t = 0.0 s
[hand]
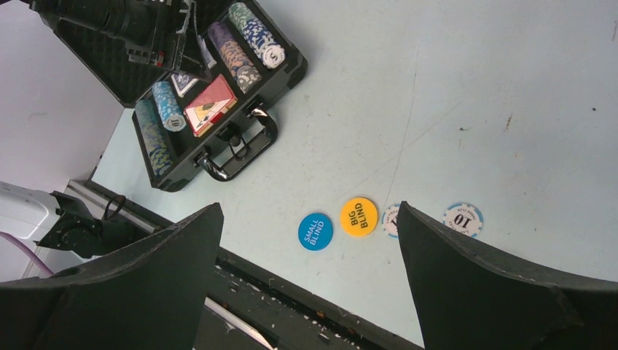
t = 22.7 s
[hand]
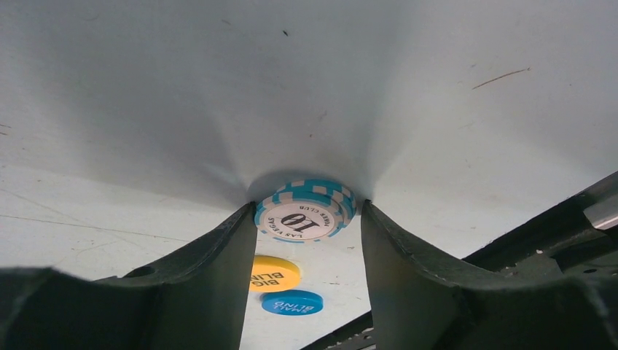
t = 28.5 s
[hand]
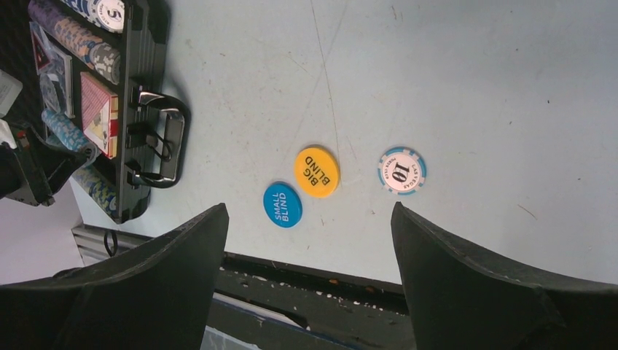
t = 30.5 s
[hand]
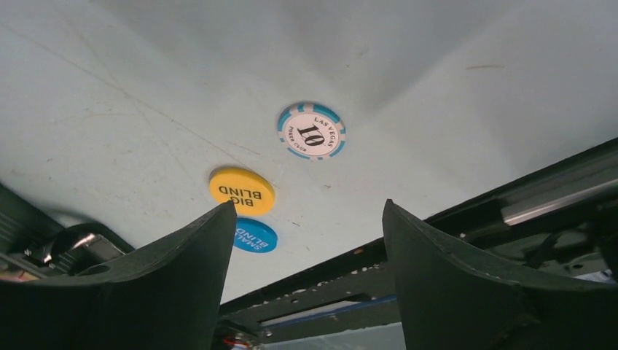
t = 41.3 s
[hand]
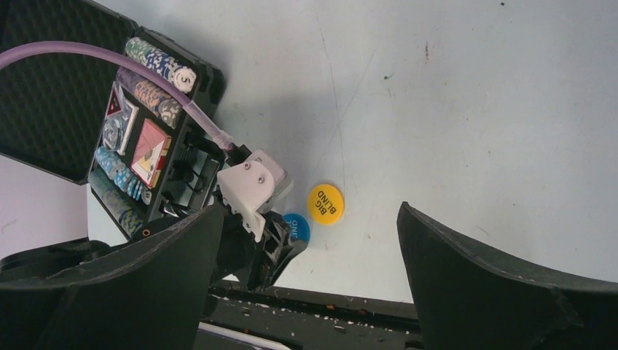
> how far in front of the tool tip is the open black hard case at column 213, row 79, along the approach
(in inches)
roughly 12.6 in
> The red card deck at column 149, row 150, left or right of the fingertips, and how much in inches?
left 10.0 in
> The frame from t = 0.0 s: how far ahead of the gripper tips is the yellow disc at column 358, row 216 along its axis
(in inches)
roughly 5.1 in
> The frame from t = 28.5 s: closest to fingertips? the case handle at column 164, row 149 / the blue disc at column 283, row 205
the blue disc
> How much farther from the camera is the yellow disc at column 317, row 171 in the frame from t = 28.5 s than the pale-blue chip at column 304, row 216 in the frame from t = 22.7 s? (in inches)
6.6 in
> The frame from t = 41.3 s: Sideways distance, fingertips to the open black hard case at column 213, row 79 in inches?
left 5.6 in
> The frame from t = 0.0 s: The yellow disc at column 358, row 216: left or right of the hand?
right
